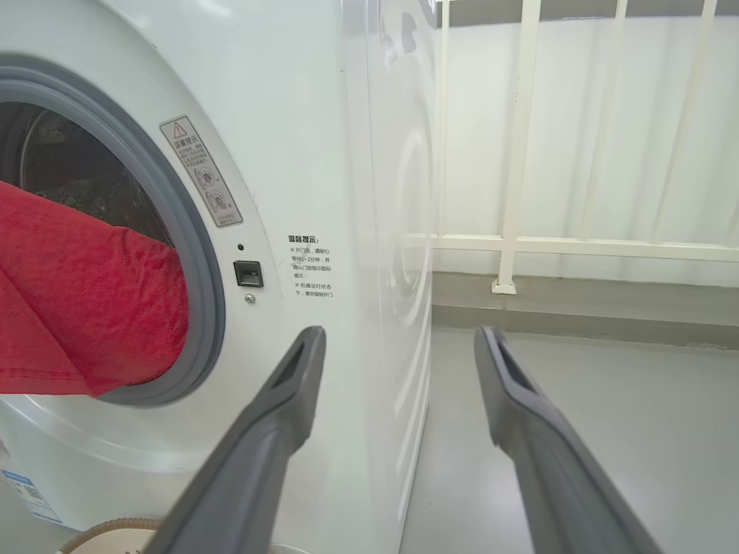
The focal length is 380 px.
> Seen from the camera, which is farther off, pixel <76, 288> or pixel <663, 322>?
Pixel <663, 322> is deeper.
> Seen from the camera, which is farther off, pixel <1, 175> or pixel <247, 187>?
Pixel <1, 175> is deeper.
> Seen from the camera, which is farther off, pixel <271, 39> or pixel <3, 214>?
Pixel <3, 214> is deeper.
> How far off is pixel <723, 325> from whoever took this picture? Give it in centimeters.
About 90.2 centimetres from the camera.
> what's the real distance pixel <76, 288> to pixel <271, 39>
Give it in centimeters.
It comes to 25.1 centimetres.
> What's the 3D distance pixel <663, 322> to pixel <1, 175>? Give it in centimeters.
My estimate is 129.0 centimetres.
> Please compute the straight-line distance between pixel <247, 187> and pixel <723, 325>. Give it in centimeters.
119.5 centimetres or so.
